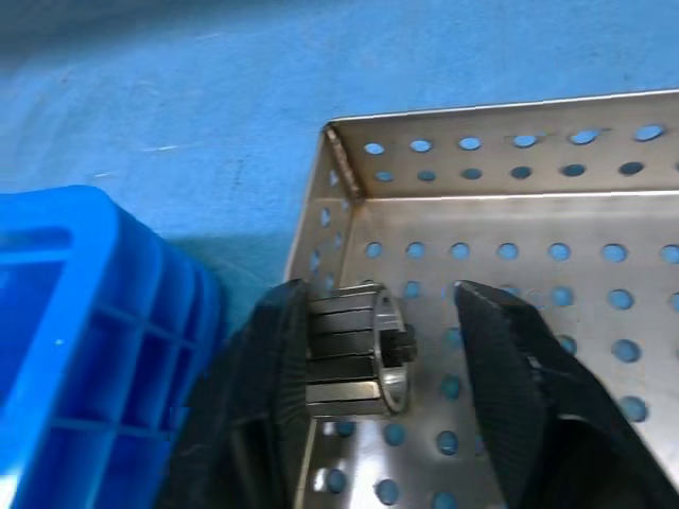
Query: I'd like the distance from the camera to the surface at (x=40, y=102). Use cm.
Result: 27.3 cm
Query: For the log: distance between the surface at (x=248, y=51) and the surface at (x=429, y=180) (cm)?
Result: 14.2 cm
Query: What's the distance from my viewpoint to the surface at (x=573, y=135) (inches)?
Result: 4.6 in
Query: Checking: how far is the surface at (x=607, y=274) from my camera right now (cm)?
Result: 12.3 cm
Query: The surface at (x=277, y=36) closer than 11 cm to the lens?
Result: No
